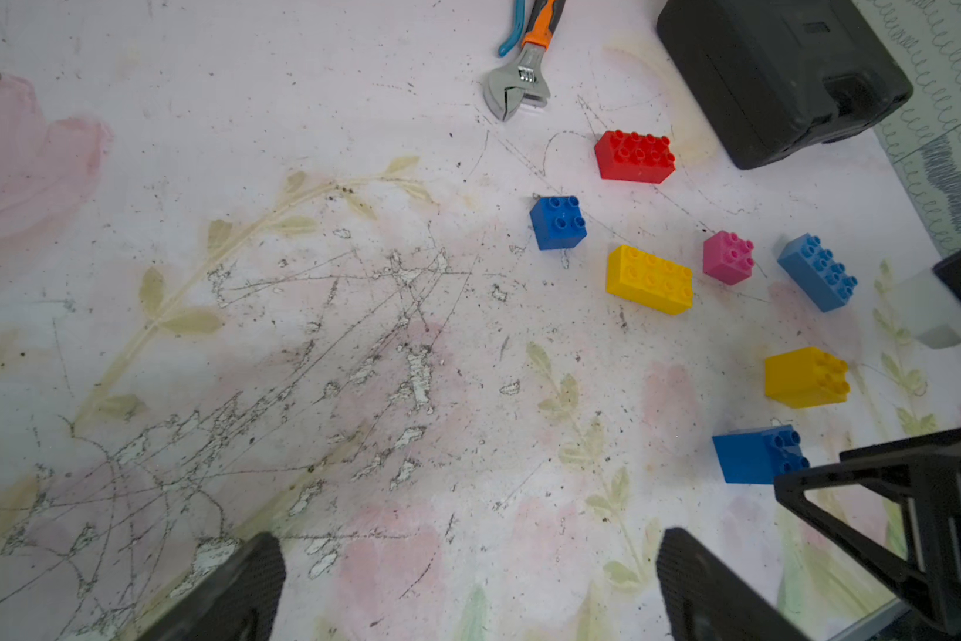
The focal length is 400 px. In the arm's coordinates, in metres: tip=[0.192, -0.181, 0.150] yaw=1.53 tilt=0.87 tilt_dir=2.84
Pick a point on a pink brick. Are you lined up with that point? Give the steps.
Pink brick: at (727, 260)
Where the gripper would land if lowered straight down: (398, 519)
Gap right in the image ≈ 0.259 m
Gap up in the image ≈ 0.182 m
Image right, in the arm's axes = (cos(yaw), sin(yaw)) = (cos(1.53), sin(1.53)) = (0.041, 0.999)
Image up, in the arm's axes = (-sin(yaw), cos(yaw)) = (-0.999, 0.041)
Move = gap right × image right + gap up × image up = 0.259 × (0.041, 0.999) + 0.182 × (-0.999, 0.041) = (-0.171, 0.266) m
New position = tip + move = (0.192, -0.181) + (-0.171, 0.266) = (0.021, 0.085) m
Distance to move = √((-0.171)² + 0.266²) = 0.316 m
Lined up (within 0.02 m)? 0.316 ≥ 0.02, so no
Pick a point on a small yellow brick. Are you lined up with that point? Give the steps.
Small yellow brick: at (649, 279)
Where the gripper would land if lowered straight down: (398, 519)
Gap right in the image ≈ 0.173 m
Gap up in the image ≈ 0.151 m
Image right, in the arm's axes = (cos(yaw), sin(yaw)) = (cos(1.53), sin(1.53)) = (0.041, 0.999)
Image up, in the arm's axes = (-sin(yaw), cos(yaw)) = (-0.999, 0.041)
Move = gap right × image right + gap up × image up = 0.173 × (0.041, 0.999) + 0.151 × (-0.999, 0.041) = (-0.144, 0.179) m
New position = tip + move = (0.192, -0.181) + (-0.144, 0.179) = (0.048, -0.002) m
Distance to move = √((-0.144)² + 0.179²) = 0.230 m
Lined up (within 0.02 m)? 0.230 ≥ 0.02, so no
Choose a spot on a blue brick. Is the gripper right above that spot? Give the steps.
Blue brick: at (809, 262)
Where the gripper would land if lowered straight down: (398, 519)
Gap right in the image ≈ 0.358 m
Gap up in the image ≈ 0.196 m
Image right, in the arm's axes = (cos(yaw), sin(yaw)) = (cos(1.53), sin(1.53)) = (0.041, 0.999)
Image up, in the arm's axes = (-sin(yaw), cos(yaw)) = (-0.999, 0.041)
Move = gap right × image right + gap up × image up = 0.358 × (0.041, 0.999) + 0.196 × (-0.999, 0.041) = (-0.181, 0.366) m
New position = tip + move = (0.192, -0.181) + (-0.181, 0.366) = (0.011, 0.185) m
Distance to move = √((-0.181)² + 0.366²) = 0.408 m
Lined up (within 0.02 m)? 0.408 ≥ 0.02, so no
